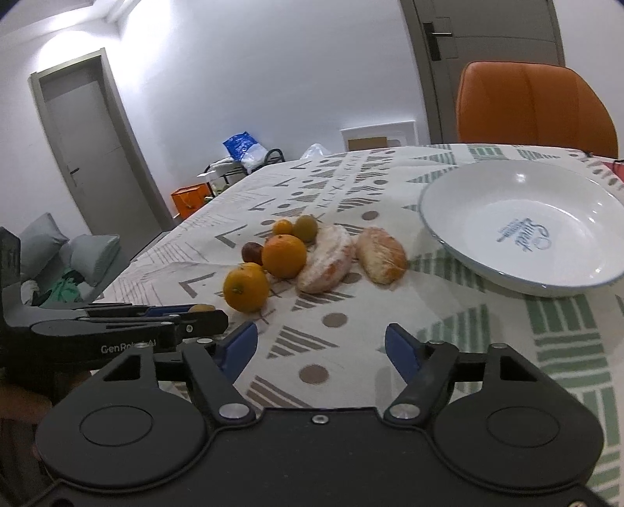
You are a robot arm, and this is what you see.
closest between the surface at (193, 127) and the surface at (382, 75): the surface at (382, 75)
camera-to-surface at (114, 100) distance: 1.81 metres
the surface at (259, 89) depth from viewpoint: 1.68 metres
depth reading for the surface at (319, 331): 0.20 metres
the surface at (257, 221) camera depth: 0.36 metres
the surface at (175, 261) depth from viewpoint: 0.36 metres
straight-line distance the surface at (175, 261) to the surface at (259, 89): 1.75 metres
